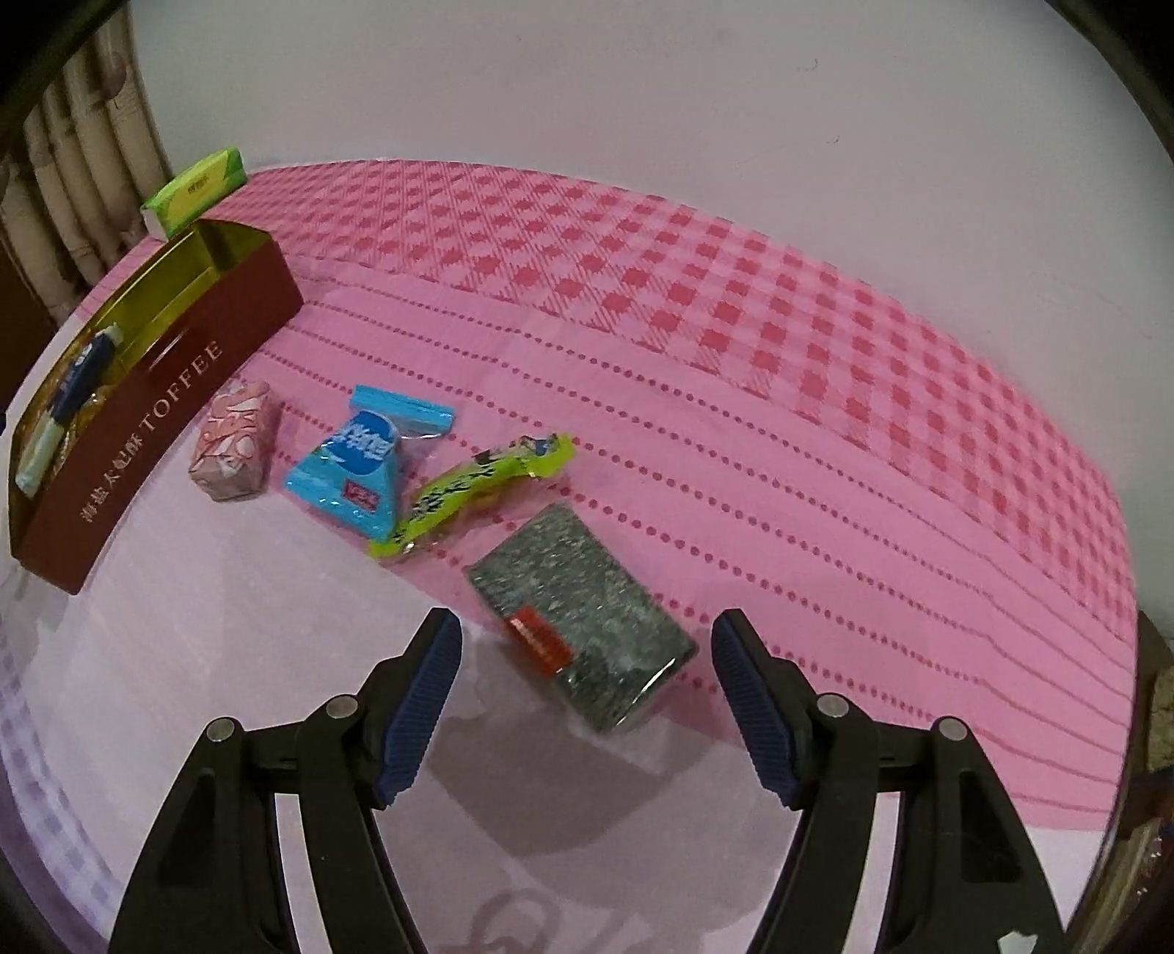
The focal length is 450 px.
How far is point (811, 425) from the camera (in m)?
0.18
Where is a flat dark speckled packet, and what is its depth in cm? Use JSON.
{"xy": [588, 617], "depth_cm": 11.0}
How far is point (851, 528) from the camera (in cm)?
15.5
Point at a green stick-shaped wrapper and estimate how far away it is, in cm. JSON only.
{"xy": [478, 492], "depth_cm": 14.2}
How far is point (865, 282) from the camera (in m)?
0.23
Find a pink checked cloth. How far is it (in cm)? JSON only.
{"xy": [734, 353], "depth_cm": 19.2}
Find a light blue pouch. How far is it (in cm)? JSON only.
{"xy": [360, 463], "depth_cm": 13.6}
